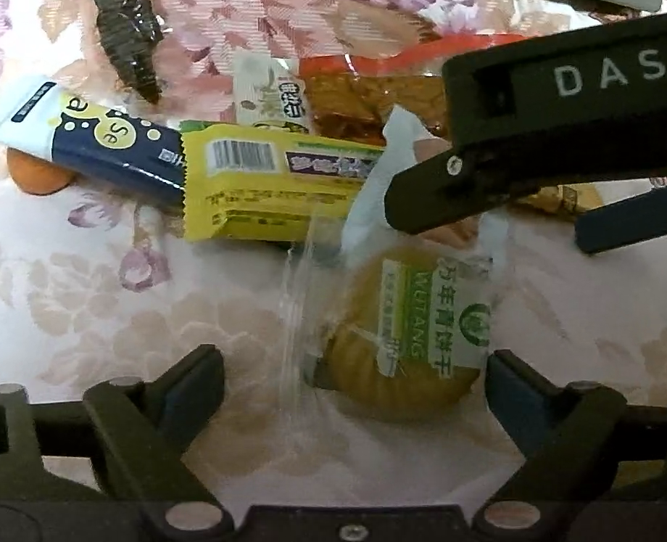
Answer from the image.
Which is at a greater distance from the camera, point [490, 426] or point [653, 289]? Point [653, 289], it's more distant.
Could you estimate how far point [556, 359] is from the camera? Roughly 17.4 centimeters.
nearer the camera? point [563, 436] or point [594, 374] Should be point [563, 436].
Could you work out the distance between point [490, 426] and point [563, 436]? I get 7.6 centimeters.
